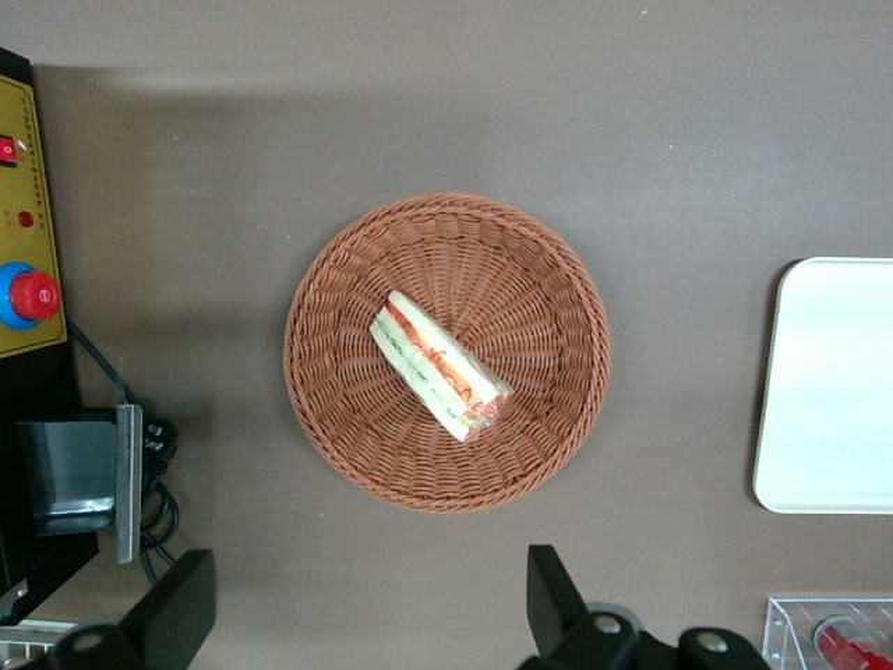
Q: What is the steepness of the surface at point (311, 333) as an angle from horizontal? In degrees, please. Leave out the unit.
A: 61
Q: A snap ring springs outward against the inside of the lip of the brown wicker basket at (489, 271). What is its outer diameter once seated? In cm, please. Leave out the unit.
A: 27.5
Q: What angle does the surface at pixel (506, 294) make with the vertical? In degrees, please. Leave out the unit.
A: 84
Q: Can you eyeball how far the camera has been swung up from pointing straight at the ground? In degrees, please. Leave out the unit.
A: 10
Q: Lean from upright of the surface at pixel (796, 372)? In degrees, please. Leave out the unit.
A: 88
